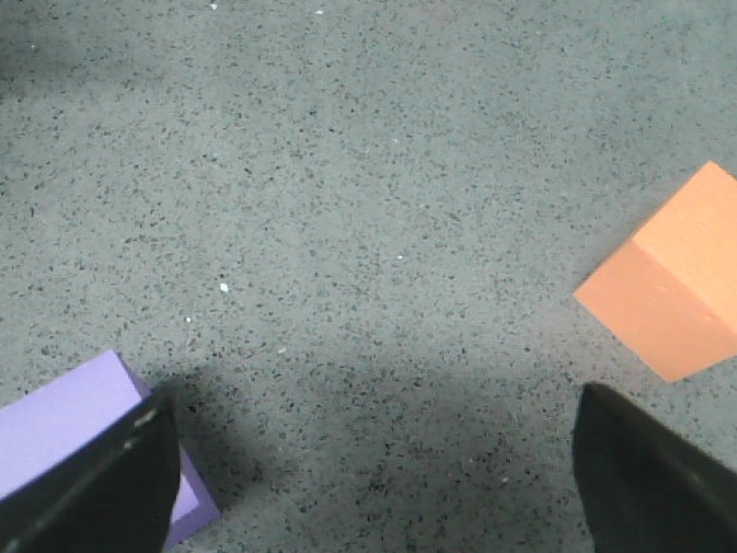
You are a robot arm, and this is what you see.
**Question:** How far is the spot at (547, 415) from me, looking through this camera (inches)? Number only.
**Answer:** 11.0

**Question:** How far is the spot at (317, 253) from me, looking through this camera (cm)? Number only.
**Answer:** 29.7

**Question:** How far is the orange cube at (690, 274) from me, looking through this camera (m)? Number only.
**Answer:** 0.245

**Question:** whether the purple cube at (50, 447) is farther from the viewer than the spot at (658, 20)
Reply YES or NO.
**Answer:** NO.

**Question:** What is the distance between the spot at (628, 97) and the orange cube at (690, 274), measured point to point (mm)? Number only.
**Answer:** 155

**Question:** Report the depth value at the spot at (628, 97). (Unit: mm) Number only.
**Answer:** 359

